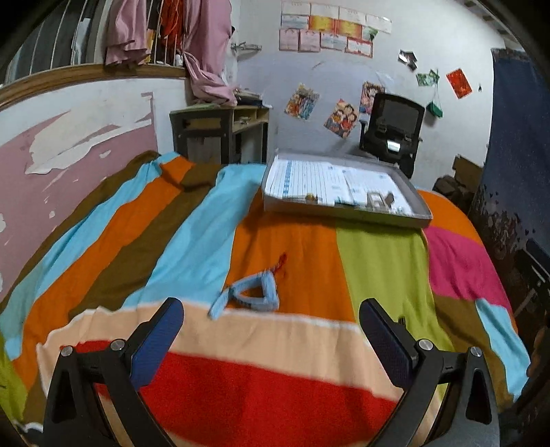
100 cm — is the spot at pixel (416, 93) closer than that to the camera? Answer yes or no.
no
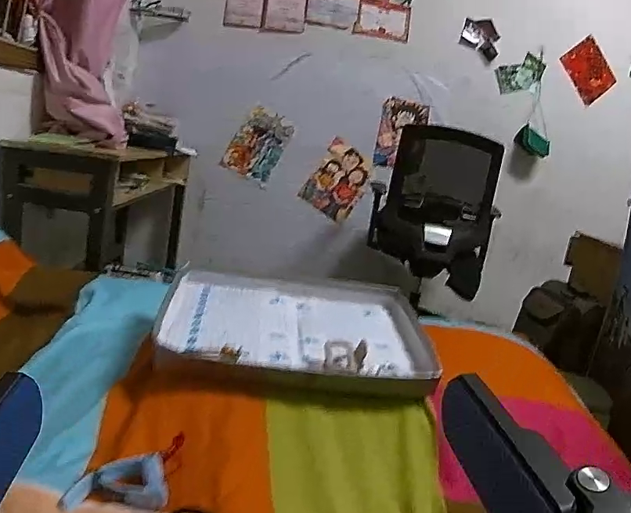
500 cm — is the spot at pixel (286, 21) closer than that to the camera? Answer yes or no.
yes
